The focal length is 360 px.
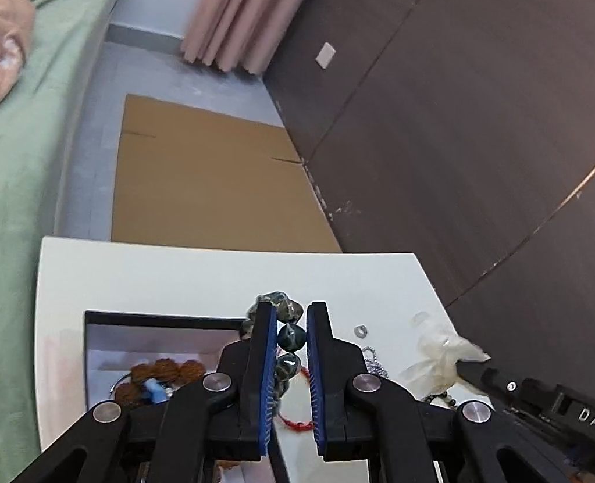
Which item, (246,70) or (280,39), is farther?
(246,70)

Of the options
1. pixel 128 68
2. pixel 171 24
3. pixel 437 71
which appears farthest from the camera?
pixel 171 24

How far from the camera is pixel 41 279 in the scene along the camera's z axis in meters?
0.219

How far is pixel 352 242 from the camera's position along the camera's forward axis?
111.4 cm

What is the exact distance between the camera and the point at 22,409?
0.163 metres

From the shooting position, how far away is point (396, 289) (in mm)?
420

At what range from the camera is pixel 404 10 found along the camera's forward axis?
0.938 m

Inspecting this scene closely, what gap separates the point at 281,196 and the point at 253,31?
2.858 feet

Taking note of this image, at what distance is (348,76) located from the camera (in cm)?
116.1

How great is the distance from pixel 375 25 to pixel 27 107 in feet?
3.641

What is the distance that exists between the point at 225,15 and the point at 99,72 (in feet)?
1.899

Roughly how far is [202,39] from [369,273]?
4.503 ft

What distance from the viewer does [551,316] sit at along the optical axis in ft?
1.928

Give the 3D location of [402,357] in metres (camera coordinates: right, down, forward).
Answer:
(0.112, 0.124, 0.356)

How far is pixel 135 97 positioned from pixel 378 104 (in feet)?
2.852

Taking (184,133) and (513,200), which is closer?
(513,200)

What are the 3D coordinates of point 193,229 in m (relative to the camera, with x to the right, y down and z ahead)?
(-0.274, -0.029, 0.916)

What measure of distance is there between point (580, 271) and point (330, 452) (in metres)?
0.725

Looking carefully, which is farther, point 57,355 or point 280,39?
point 280,39

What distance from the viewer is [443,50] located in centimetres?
82.7

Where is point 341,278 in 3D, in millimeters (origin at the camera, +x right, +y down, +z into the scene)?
(48, 40, 388)

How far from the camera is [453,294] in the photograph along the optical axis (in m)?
0.798

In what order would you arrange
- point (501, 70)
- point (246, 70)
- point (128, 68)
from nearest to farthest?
point (501, 70)
point (128, 68)
point (246, 70)
